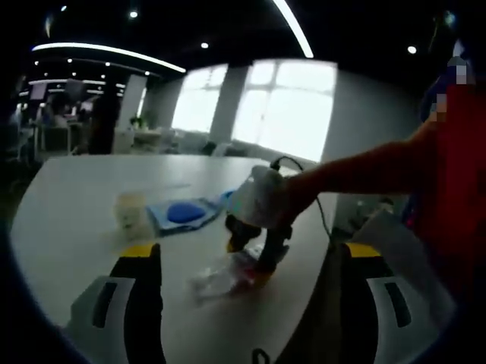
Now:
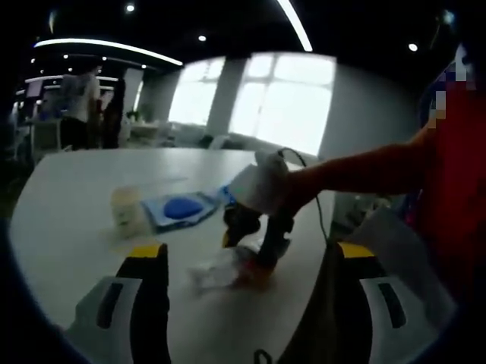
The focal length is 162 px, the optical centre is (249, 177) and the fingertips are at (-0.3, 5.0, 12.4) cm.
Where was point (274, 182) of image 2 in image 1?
[270, 198]
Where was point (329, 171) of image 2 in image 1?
[327, 172]
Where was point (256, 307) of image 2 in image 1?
[255, 310]
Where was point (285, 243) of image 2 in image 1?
[284, 250]
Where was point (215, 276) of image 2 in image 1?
[213, 284]
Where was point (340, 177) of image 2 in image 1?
[339, 178]
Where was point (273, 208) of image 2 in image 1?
[271, 222]
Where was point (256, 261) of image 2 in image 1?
[255, 267]
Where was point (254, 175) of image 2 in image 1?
[251, 191]
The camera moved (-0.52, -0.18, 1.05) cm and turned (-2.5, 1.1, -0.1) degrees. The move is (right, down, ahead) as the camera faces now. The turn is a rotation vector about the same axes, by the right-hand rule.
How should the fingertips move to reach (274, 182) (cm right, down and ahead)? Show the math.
Match in image 1: (270, 198)
Lens distortion: small
Without the rotation = (270, 198) rotated by (2.5, -1.1, 0.1) degrees = (267, 191)
Disparity in y = 191 - 182 = 9 px, too small to triangulate
Depth: about 18.0 cm
Right of the camera = (x - centre x) * depth / focal length = (274 - 249) * 18.0 / 162 = 2.8 cm
Down from the camera = (y - centre y) * depth / focal length = (182 - 177) * 18.0 / 162 = 0.6 cm
Offset = (right, down, depth) - fingertips = (2.8, 0.6, 18.0) - (-0.3, 5.0, 12.4) = (3.1, -4.4, 5.6) cm
If I closed now, would that point be between the fingertips? no
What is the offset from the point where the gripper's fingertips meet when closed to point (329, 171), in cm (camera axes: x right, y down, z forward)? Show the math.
Match in image 1: (327, 172)
Lens distortion: small
Without the rotation = (327, 172) rotated by (2.5, -1.1, 0.1) degrees = (323, 165)
Disparity in x = 323 - 329 = -6 px, too small to triangulate
Depth: about 21.6 cm
Right of the camera: about 11.8 cm
Down from the camera: about -1.0 cm
Offset = (right, down, depth) - fingertips = (11.8, -1.0, 21.6) - (-0.3, 5.0, 12.4) = (12.1, -6.0, 9.2) cm
If I closed now, would that point be between the fingertips? no
